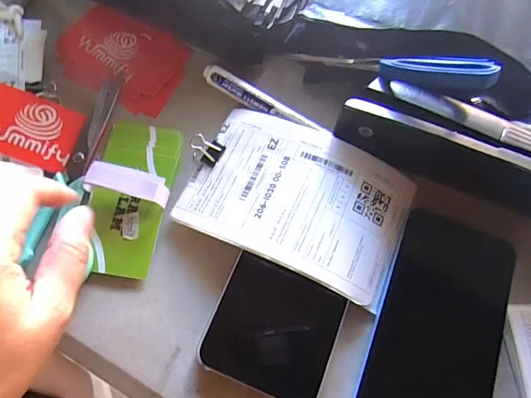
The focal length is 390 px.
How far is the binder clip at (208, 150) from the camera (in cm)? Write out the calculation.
Edge pixels: (191, 139), (220, 158)
Physical span ≈ 2.6 cm
Span in the image = √((220 - 191)² + (158 - 139)²) = 35 px
Depth = focal length · physical span / span in the image = 390 · 2.6 / 35 = 29.0 cm
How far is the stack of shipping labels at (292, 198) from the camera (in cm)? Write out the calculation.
Edge pixels: (196, 167), (393, 260)
Physical span ≈ 15.0 cm
Span in the image = √((393 - 196)² + (260 - 167)²) = 218 px
Depth = focal length · physical span / span in the image = 390 · 15.0 / 218 = 26.8 cm
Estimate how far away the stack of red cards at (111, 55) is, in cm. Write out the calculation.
Edge pixels: (66, 30), (176, 87)
Physical span ≈ 10.1 cm
Span in the image = √((176 - 66)² + (87 - 30)²) = 124 px
Depth = focal length · physical span / span in the image = 390 · 10.1 / 124 = 31.8 cm
